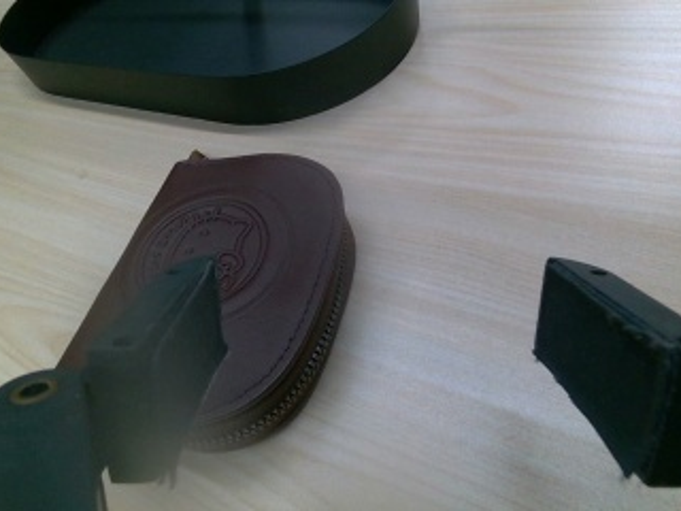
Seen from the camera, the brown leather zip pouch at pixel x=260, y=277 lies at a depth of 151 mm.
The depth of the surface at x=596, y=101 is 199 mm.
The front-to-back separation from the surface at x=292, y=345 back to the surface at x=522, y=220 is 39 mm.
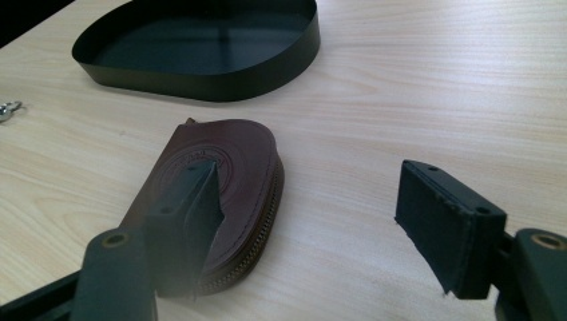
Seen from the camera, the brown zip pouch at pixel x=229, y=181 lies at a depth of 167 mm.
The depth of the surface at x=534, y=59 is 209 mm.
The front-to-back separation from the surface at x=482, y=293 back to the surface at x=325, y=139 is 134 mm.
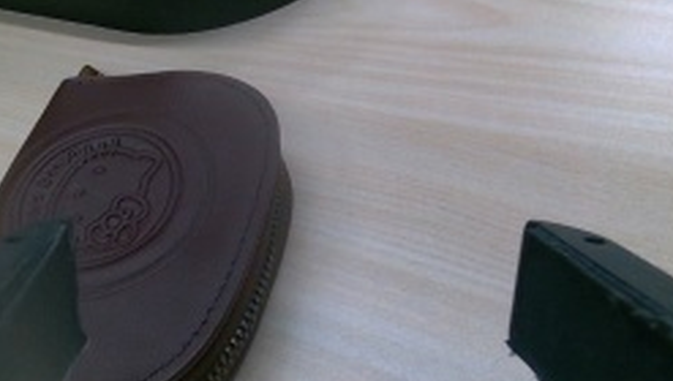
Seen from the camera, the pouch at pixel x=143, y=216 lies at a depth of 148 mm.
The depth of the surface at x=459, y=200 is 174 mm.
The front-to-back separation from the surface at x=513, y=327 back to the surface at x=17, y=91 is 117 mm.
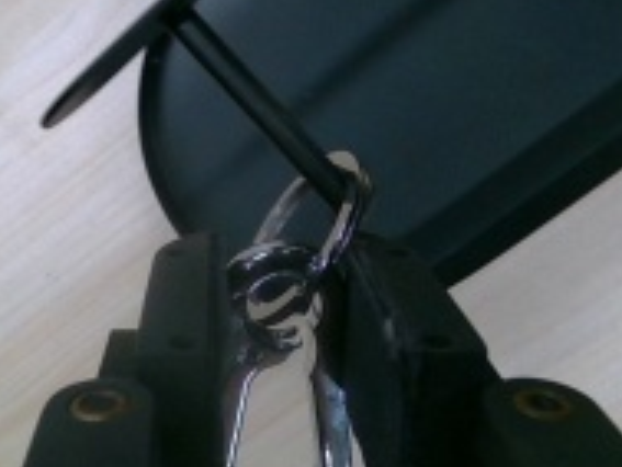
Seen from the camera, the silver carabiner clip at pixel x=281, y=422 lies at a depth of 310 mm.
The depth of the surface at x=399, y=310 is 86 mm.
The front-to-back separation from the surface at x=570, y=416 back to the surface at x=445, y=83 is 216 mm.
